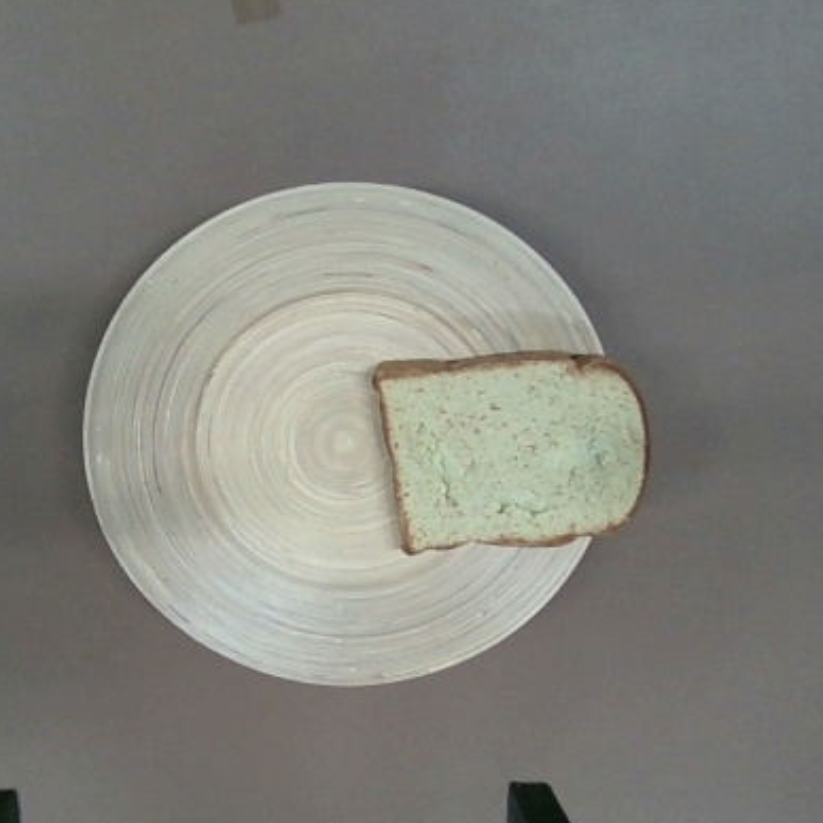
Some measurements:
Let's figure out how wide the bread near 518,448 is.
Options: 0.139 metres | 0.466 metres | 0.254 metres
0.139 metres

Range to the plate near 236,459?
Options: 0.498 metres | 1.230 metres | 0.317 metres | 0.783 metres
0.498 metres

